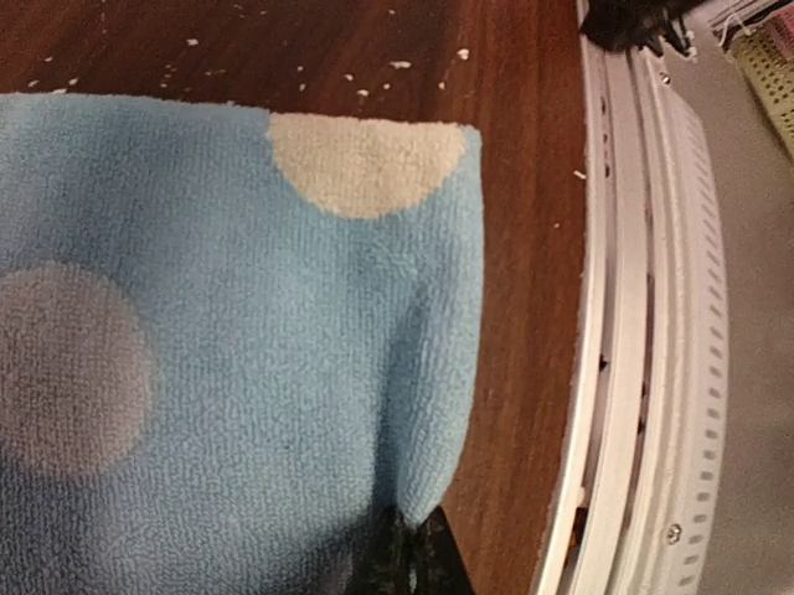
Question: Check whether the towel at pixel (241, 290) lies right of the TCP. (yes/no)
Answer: no

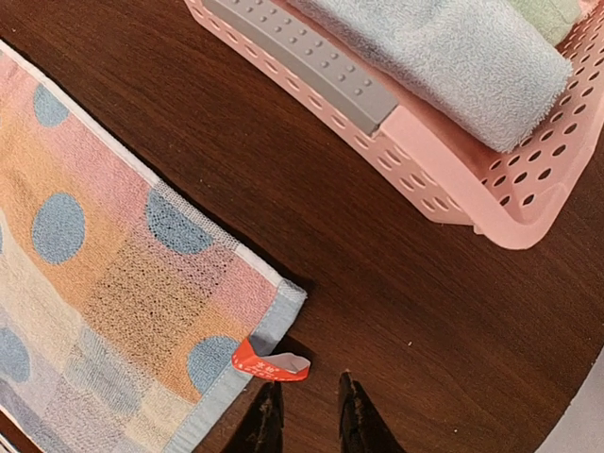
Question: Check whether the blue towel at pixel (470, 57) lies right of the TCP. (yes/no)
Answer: yes

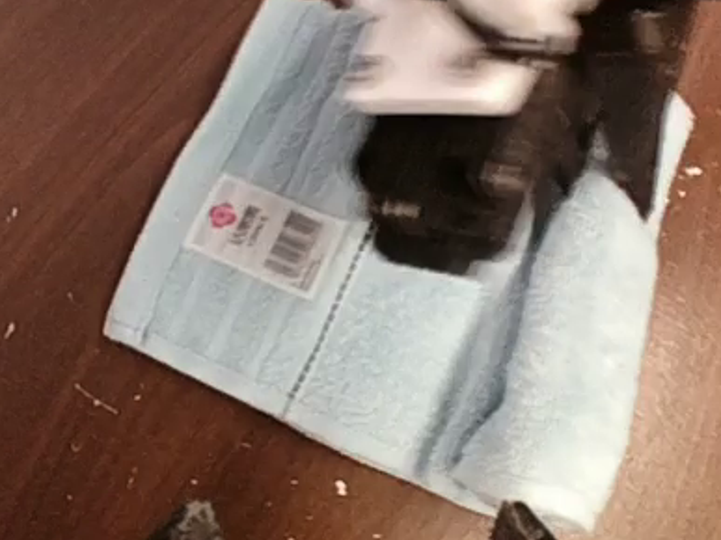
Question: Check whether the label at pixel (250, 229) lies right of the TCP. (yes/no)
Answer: no

